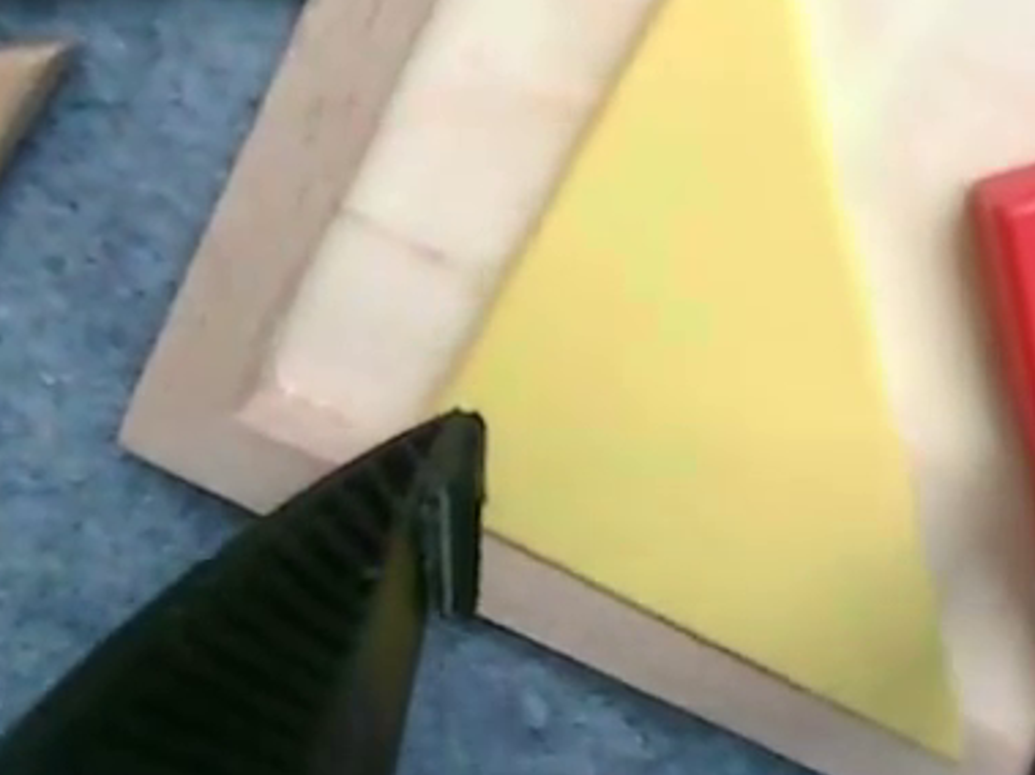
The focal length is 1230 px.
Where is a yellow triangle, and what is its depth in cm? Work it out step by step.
Pixel: (705, 350)
Endpoints: (443, 400), (867, 307)
Size in the image = √((867 - 443)² + (400 - 307)²) = 434 px
Real size ≈ 4.3 cm
Distance from the camera = focal length · real size / size in the image = 1230 · 4.3 / 434 = 12.2 cm
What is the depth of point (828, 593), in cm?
13.1
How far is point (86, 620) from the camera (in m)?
0.140
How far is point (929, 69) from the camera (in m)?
0.113
